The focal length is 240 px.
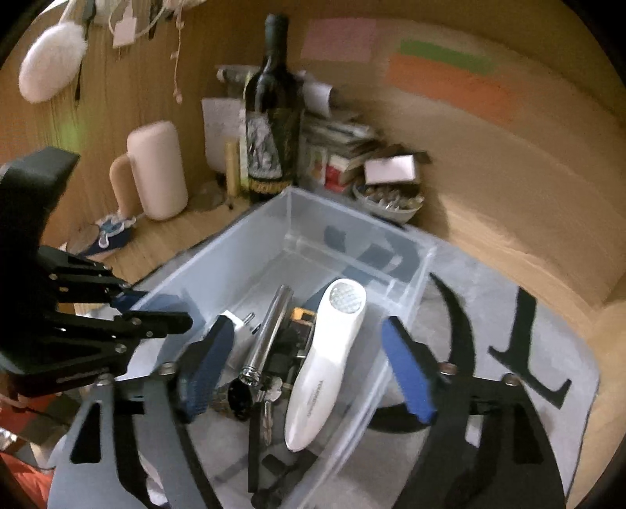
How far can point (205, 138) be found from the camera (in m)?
0.38

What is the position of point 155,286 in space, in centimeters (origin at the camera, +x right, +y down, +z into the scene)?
(-17.5, 3.0, 24.0)

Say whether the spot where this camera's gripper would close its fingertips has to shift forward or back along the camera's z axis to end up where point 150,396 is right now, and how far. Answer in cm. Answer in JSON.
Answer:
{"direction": "back", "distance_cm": 7.4}

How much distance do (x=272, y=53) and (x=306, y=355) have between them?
0.32 meters

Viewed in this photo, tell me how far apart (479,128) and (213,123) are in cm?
43.1

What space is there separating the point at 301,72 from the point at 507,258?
16.30 inches

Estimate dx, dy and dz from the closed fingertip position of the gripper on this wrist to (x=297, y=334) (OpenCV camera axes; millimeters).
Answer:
(-8, 26, 66)

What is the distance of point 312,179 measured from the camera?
353 millimetres

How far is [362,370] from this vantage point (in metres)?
0.19

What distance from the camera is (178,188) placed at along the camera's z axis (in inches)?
13.11

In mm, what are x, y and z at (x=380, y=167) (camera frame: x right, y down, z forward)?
(104, -129, 311)

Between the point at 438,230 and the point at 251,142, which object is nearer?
the point at 251,142

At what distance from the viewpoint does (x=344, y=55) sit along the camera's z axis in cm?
29.8

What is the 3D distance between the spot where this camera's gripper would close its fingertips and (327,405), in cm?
7.0

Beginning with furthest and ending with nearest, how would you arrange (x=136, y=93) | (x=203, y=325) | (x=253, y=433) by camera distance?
(x=136, y=93) > (x=203, y=325) > (x=253, y=433)

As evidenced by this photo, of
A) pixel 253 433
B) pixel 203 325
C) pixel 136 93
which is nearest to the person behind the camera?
pixel 253 433

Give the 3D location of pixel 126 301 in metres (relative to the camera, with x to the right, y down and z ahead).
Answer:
(-0.127, 0.030, 0.133)

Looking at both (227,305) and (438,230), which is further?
(438,230)

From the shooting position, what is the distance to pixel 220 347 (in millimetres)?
95

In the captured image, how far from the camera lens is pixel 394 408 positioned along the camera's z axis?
16.3 cm

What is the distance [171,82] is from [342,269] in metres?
0.40

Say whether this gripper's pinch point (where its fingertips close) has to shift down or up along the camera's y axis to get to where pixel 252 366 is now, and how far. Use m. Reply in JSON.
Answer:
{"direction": "down", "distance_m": 0.038}

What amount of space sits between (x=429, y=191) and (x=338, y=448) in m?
0.38

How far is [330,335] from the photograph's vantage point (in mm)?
179

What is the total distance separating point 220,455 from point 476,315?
0.30 m

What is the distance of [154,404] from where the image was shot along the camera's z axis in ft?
0.17

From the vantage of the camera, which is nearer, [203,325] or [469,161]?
[203,325]
